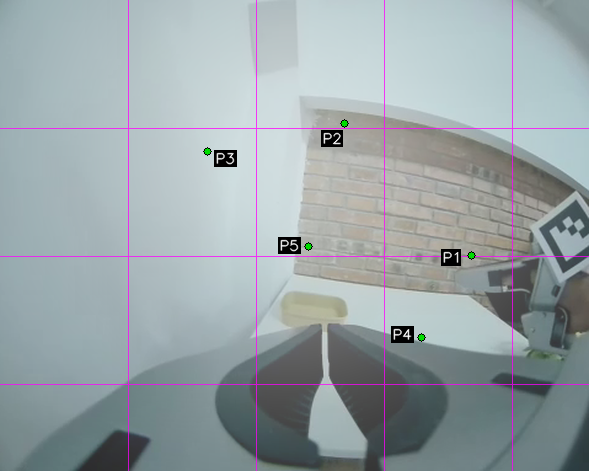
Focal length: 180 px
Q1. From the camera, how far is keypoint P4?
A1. Keypoint P4 sits about 38.2 cm away.

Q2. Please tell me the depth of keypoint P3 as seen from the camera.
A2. It's about 43.7 cm away.

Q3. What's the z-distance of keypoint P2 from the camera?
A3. Approximately 67.0 cm.

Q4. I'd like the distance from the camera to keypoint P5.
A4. I'd estimate 75.9 cm.

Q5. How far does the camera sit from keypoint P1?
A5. 60.1 cm or so.

